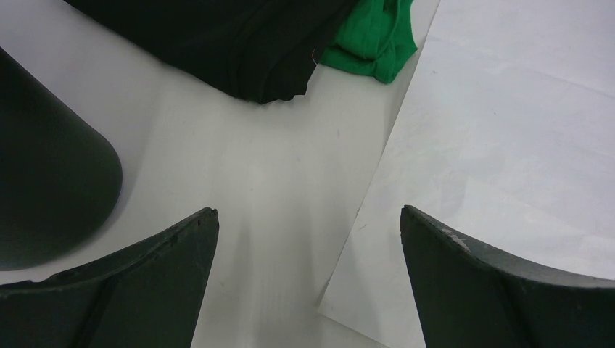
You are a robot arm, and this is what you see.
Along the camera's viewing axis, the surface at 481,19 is 300 mm out.
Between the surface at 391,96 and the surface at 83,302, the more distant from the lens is the surface at 391,96.
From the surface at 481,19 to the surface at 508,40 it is 33 mm.
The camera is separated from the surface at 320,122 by 236 mm.
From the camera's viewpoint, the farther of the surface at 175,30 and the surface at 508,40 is the surface at 508,40.
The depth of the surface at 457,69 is 267 mm.
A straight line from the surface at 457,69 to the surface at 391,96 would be 69 mm long.
